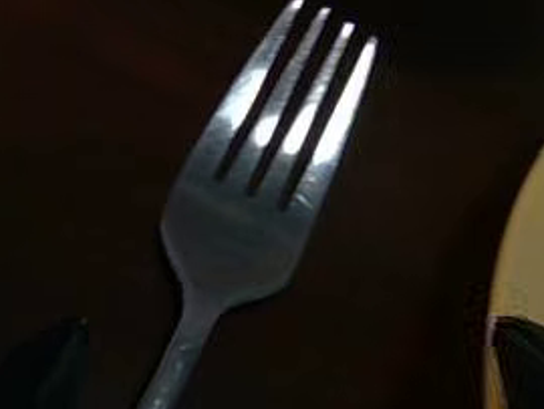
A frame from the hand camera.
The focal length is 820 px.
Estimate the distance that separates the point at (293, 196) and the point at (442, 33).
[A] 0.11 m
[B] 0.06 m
B
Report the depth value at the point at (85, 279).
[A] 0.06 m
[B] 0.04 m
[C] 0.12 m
C
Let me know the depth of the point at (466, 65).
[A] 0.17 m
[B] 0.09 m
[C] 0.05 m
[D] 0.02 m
A
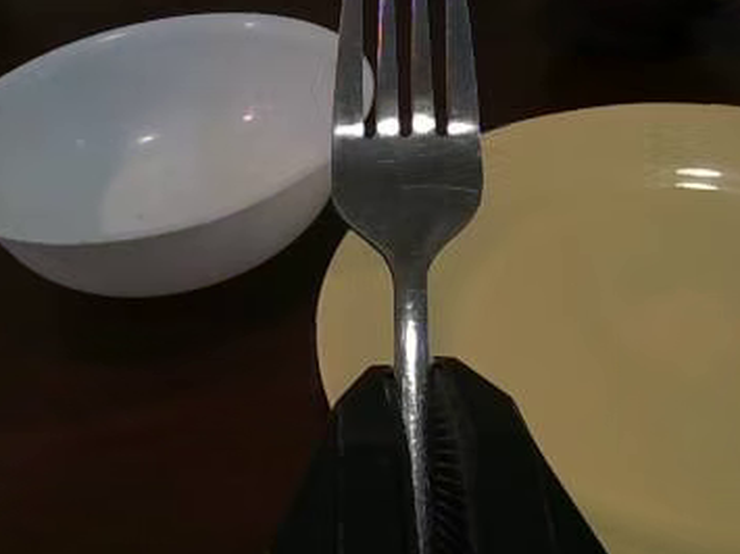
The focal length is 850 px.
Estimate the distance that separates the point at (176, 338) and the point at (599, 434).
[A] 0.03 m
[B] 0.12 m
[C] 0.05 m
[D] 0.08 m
B
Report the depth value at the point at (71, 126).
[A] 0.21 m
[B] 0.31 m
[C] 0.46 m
B
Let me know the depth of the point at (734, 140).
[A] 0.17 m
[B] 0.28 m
B
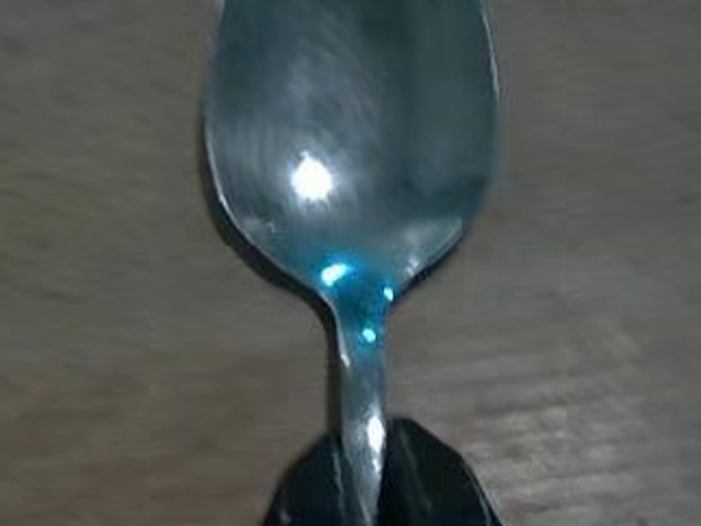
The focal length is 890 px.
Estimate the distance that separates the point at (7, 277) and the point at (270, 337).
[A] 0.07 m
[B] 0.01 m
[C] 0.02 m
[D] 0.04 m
D
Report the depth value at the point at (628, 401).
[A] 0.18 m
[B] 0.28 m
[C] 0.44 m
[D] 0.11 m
D
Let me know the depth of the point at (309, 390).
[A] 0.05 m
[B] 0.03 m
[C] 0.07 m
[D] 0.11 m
D
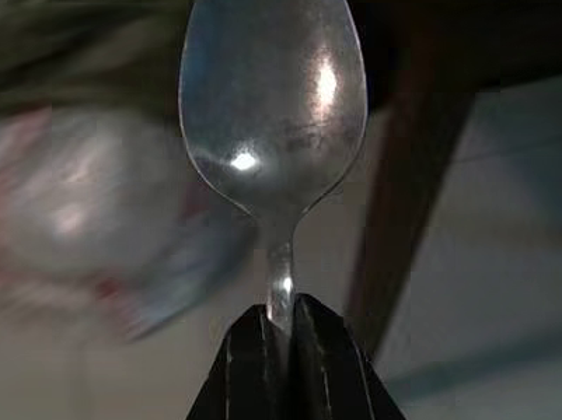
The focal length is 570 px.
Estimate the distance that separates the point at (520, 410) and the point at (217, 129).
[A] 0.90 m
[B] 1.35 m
A
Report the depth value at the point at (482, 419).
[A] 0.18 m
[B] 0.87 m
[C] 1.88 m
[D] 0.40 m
B
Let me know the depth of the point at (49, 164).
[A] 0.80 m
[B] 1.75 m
A
